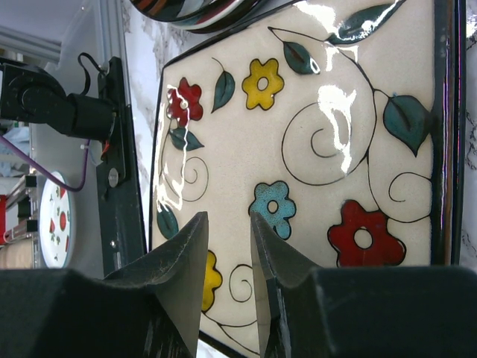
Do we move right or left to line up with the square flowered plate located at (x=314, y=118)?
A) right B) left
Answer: A
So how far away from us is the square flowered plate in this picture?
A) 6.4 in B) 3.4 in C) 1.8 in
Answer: A
